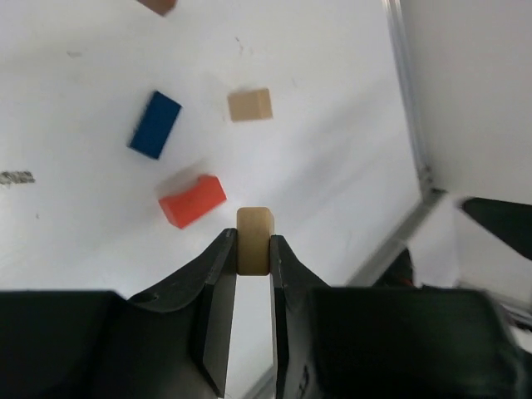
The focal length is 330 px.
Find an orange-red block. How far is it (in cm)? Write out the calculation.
Pixel: (184, 208)
Opposite edges: (166, 216), (220, 186)
Apparent span = sqrt((220 - 166)**2 + (216 - 186)**2) = 62 px
Actual span ~ 6.3 cm
Distance = focal length * actual span / apparent span = 330 * 6.3 / 62 = 33.5 cm
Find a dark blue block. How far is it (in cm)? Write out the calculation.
Pixel: (163, 110)
Opposite edges: (143, 153), (168, 98)
Apparent span = sqrt((168 - 143)**2 + (153 - 98)**2) = 60 px
Actual span ~ 5.9 cm
Distance = focal length * actual span / apparent span = 330 * 5.9 / 60 = 32.5 cm
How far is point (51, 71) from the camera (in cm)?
26.6
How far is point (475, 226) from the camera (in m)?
0.733
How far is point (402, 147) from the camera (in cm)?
60.5
